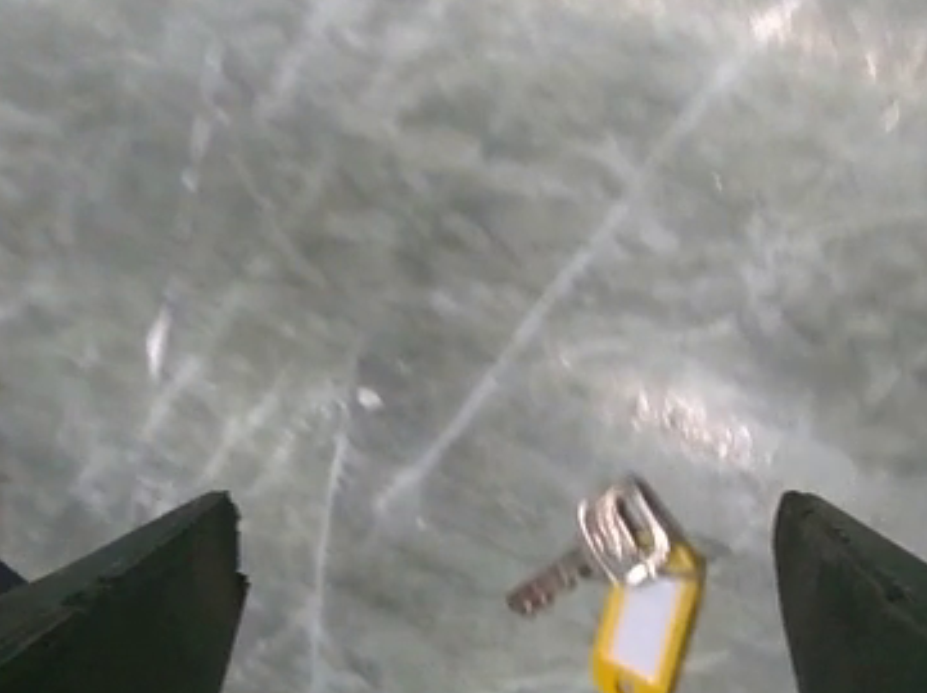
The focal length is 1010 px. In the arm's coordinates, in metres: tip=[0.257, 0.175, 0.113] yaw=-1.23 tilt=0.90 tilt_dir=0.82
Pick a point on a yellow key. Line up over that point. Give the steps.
Yellow key: at (643, 630)
Spot straight below the gripper: (741, 432)
Gap right in the image ≈ -0.023 m
Gap up in the image ≈ -0.051 m
Image right, in the arm's axes = (cos(yaw), sin(yaw)) = (cos(-1.23), sin(-1.23)) = (0.334, -0.942)
Image up, in the arm's axes = (-sin(yaw), cos(yaw)) = (0.942, 0.334)
Move = gap right * image right + gap up * image up = -0.023 * (0.334, -0.942) + (-0.051) * (0.942, 0.334) = (-0.056, 0.005) m
Target = tip + move = (0.257, 0.175) + (-0.056, 0.005) = (0.201, 0.180) m
Distance to move = sqrt((-0.056)^2 + 0.005^2) = 0.056 m
Lined up before moving (within 0.02 m)? 0.056 >= 0.02, so no
